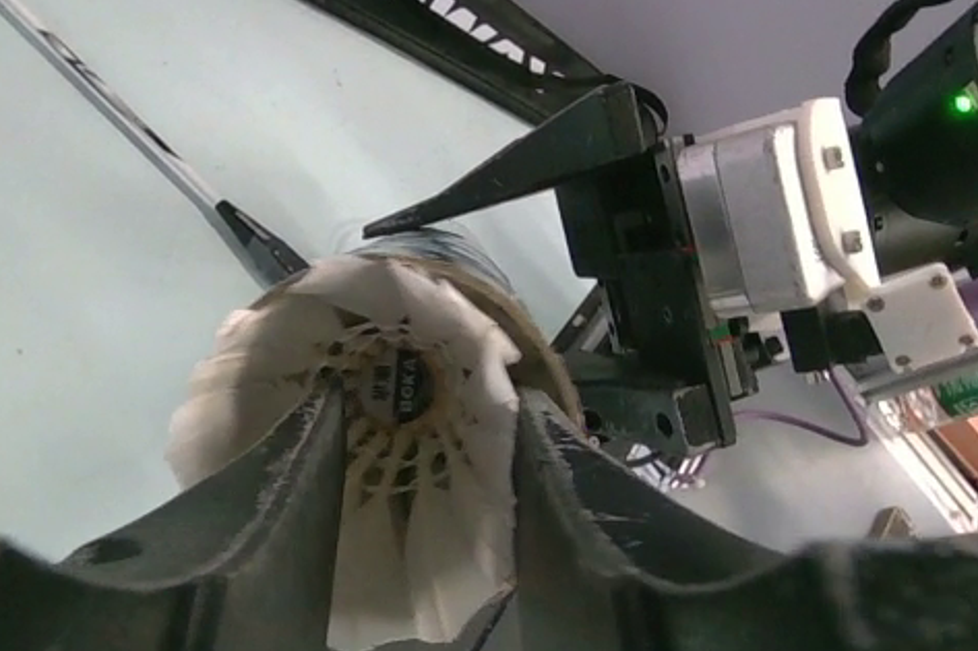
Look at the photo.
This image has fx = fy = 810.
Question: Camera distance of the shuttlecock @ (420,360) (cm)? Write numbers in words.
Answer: Fifteen centimetres

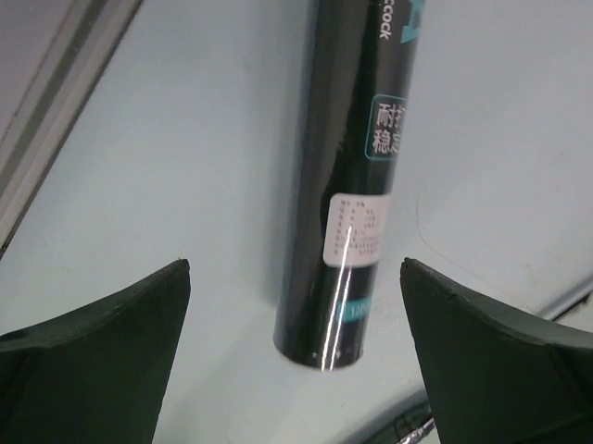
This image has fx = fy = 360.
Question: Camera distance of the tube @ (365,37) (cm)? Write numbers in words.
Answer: Eighteen centimetres

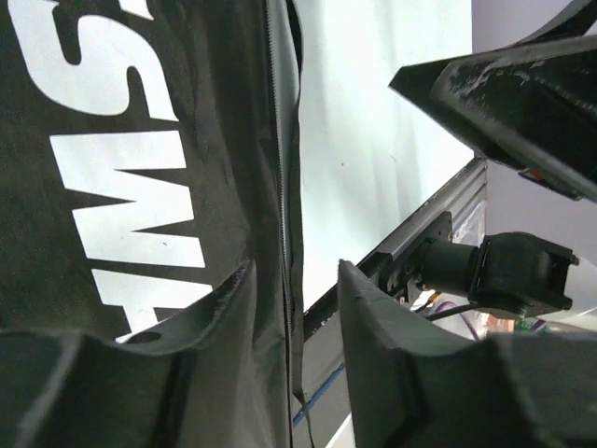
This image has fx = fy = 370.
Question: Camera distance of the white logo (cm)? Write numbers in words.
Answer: Fifteen centimetres

